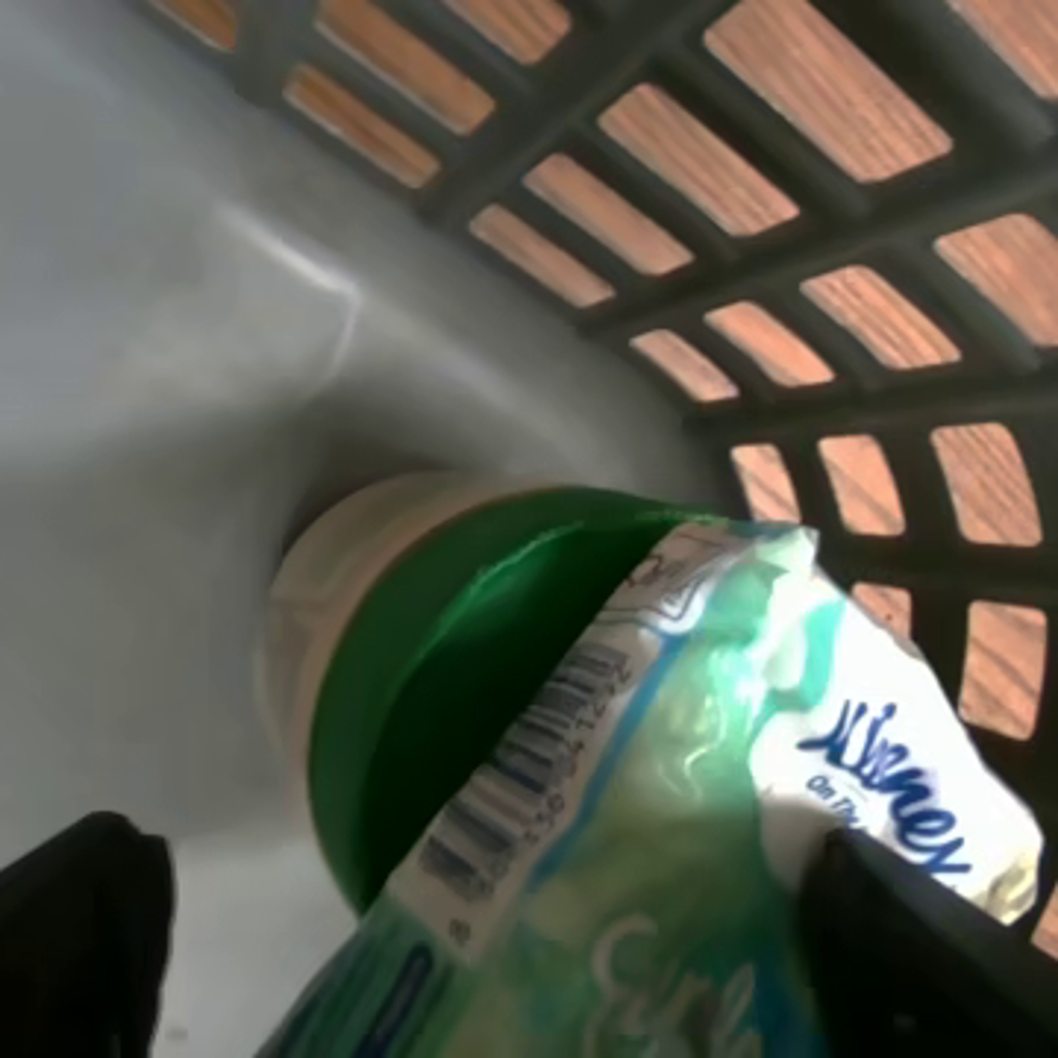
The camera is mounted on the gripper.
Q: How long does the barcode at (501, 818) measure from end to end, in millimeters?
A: 23 mm
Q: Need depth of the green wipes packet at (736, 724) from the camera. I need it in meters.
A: 0.076 m
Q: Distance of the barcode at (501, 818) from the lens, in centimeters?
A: 7.7 cm
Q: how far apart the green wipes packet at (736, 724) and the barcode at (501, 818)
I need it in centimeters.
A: 2.0 cm
